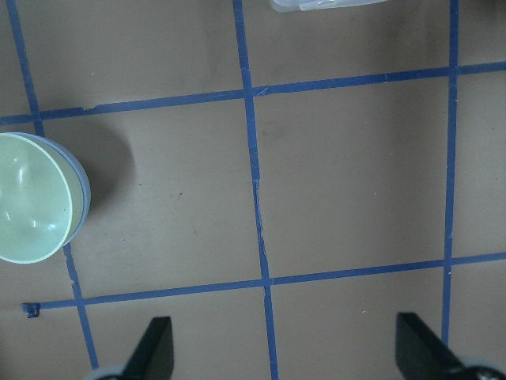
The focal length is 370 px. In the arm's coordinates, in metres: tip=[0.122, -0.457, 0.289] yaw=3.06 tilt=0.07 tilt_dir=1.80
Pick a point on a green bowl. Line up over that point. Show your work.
Green bowl: at (41, 190)
Where the gripper would land: (259, 195)
Error right in the picture ≈ -0.257 m
Error up in the picture ≈ 0.015 m
Picture right, in the arm's axes = (cos(yaw), sin(yaw)) = (cos(3.06), sin(3.06)) = (-0.997, 0.082)
Picture up, in the arm's axes = (-sin(yaw), cos(yaw)) = (-0.082, -0.997)
Move = error right * picture right + error up * picture up = -0.257 * (-0.997, 0.082) + 0.015 * (-0.082, -0.997) = (0.255, -0.036) m
New position = tip + move = (0.122, -0.457) + (0.255, -0.036) = (0.377, -0.493) m
Length of the move = sqrt(0.255^2 + (-0.036)^2) = 0.258 m
Lined up to begin with (within 0.02 m)? 0.258 >= 0.02, so no
